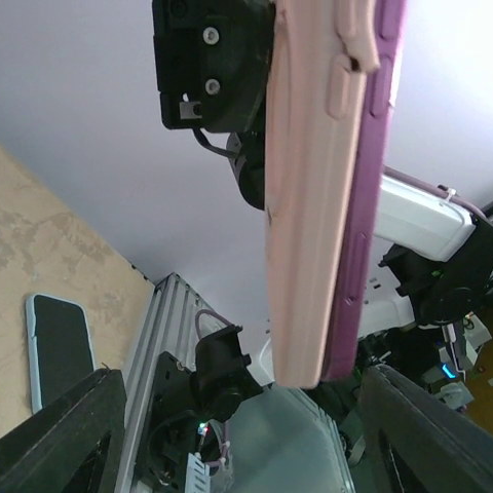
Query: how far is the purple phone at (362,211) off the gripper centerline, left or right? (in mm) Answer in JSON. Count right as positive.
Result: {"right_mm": 27}
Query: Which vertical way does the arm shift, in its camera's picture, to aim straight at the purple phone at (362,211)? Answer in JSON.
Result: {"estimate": "up"}
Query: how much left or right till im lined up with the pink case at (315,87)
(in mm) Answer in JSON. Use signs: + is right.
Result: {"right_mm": 14}
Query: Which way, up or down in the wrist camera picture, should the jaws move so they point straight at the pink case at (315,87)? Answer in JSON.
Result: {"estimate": "up"}
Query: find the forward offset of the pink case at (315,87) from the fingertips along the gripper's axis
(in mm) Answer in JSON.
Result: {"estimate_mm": 13}
